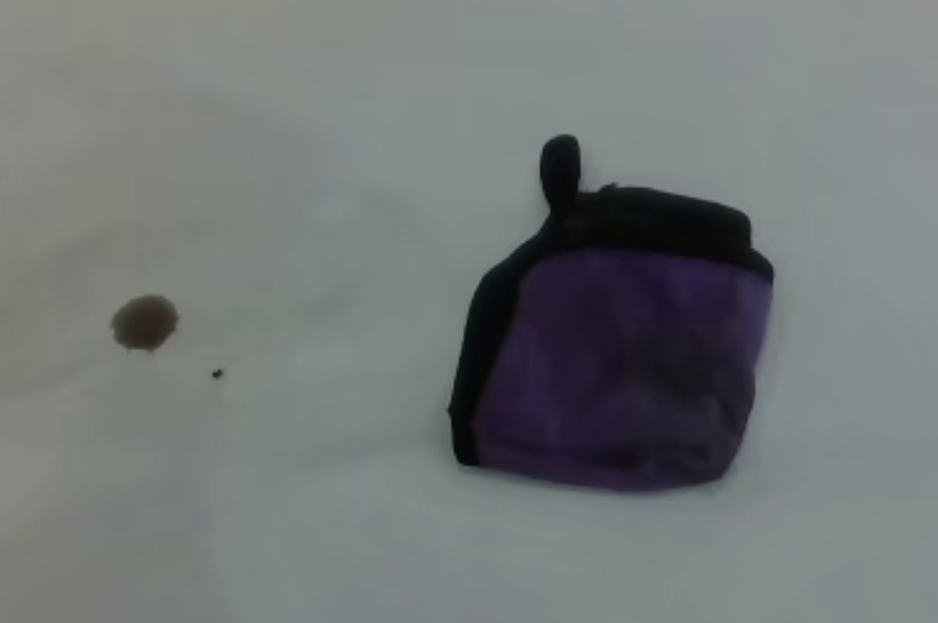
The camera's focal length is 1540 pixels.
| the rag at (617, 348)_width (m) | 0.11 |
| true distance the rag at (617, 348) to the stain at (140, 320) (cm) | 19 |
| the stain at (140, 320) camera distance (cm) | 59 |
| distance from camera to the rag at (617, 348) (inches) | 22 |
